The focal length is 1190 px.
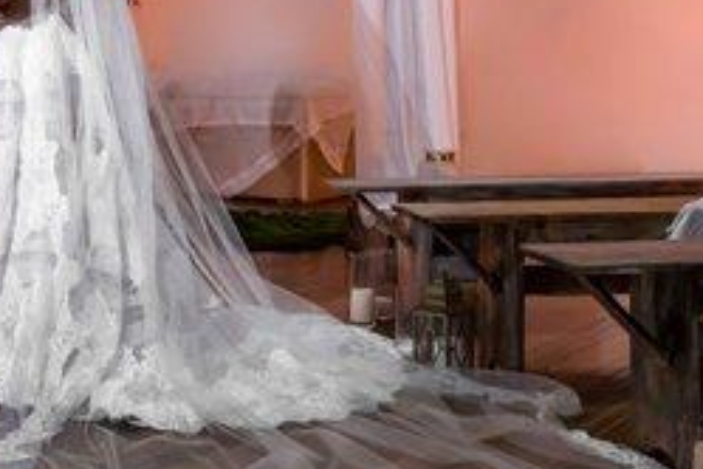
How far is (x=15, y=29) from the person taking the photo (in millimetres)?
3261

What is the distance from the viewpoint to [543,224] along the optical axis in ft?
10.9

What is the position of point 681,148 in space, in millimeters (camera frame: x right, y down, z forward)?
(1608, -439, 6183)

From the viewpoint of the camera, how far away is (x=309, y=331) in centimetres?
338

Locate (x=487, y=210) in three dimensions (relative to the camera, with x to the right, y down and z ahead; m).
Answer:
(0.36, -0.07, 3.30)

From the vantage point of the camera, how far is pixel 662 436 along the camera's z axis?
2.80 metres

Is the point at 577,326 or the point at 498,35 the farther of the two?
the point at 498,35

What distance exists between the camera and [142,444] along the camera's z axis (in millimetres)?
2678

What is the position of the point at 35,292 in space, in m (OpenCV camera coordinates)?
(-0.84, 0.16, 3.11)

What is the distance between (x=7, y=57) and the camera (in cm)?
325

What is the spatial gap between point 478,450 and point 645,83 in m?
3.92

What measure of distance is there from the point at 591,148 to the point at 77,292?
12.0 ft

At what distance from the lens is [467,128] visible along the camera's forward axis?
20.2 ft

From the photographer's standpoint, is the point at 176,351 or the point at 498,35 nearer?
the point at 176,351

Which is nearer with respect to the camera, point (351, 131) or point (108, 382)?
point (108, 382)

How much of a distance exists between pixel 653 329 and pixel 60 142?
5.19 feet

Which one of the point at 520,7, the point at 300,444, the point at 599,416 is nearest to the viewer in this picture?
the point at 300,444

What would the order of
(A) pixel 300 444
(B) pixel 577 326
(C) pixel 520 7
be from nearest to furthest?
(A) pixel 300 444, (B) pixel 577 326, (C) pixel 520 7

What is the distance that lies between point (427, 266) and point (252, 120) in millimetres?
2928

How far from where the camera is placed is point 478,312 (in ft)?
12.0

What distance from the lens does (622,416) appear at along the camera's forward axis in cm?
321

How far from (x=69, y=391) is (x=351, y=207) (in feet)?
7.06

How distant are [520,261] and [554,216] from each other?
190mm
